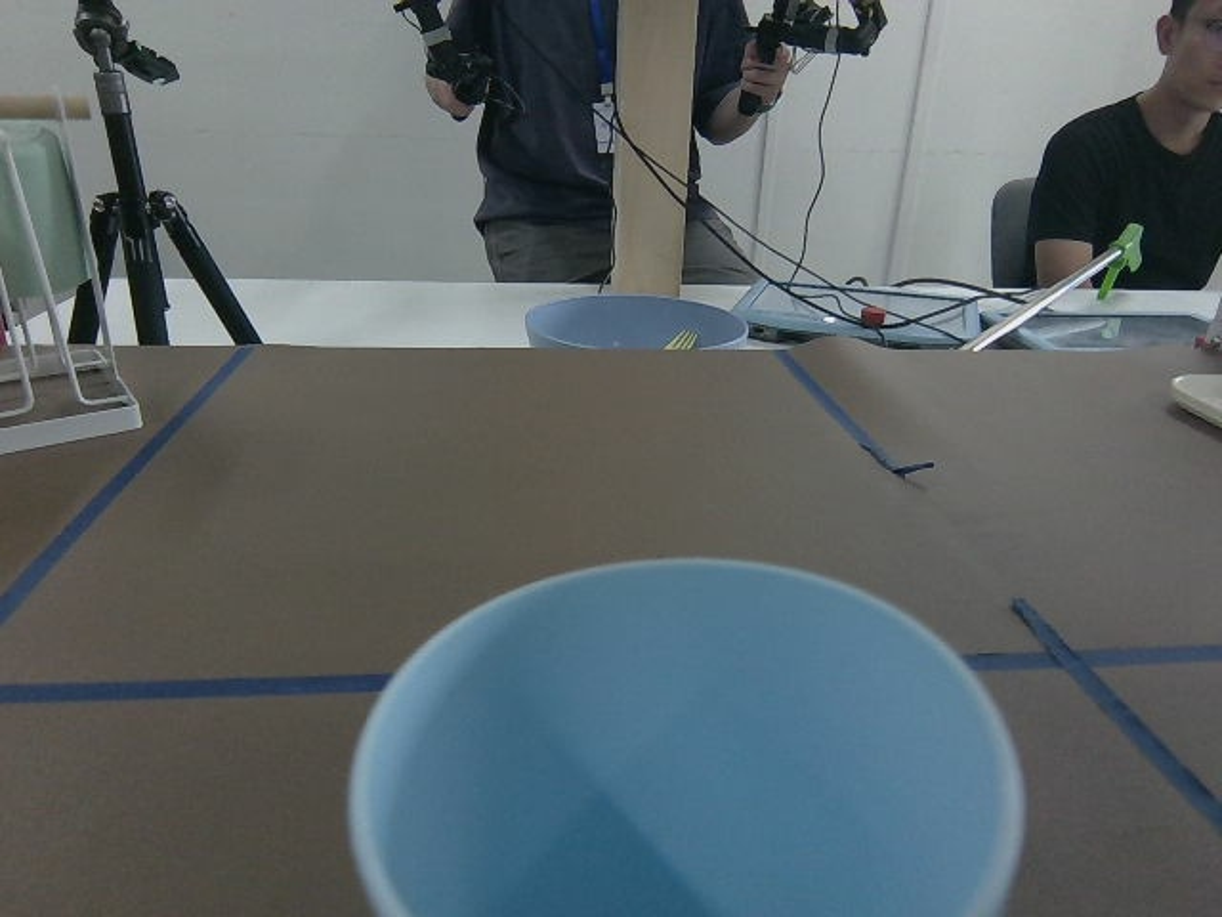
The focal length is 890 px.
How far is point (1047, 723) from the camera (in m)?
0.300
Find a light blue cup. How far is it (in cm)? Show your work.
Pixel: (587, 323)
Opposite edges: (526, 321), (743, 321)
Size in pixels = 743 - 526 = 217 px
Real size ≈ 19.7 cm
Depth = focal length * real size / size in pixels = 890 * 19.7 / 217 = 80.8 cm
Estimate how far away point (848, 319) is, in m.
1.048
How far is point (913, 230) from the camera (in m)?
2.627
